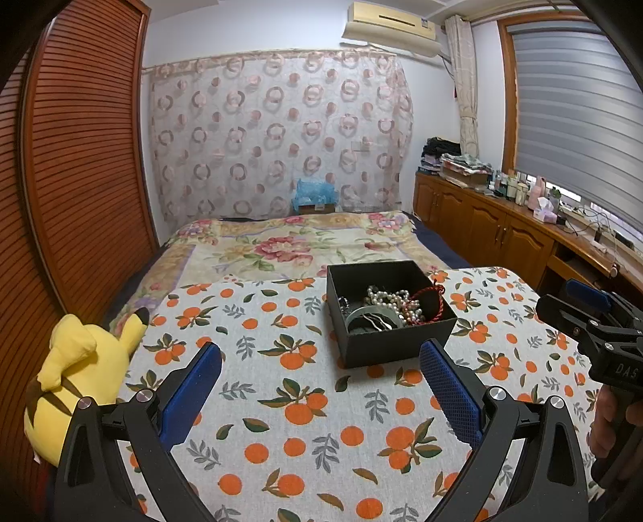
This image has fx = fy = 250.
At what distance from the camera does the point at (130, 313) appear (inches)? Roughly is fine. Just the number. 24
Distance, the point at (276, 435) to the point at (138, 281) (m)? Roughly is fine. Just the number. 0.89
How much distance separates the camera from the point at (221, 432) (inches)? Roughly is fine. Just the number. 7
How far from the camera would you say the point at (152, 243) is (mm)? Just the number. 1087
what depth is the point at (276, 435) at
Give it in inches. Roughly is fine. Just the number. 7
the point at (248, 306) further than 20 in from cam nope
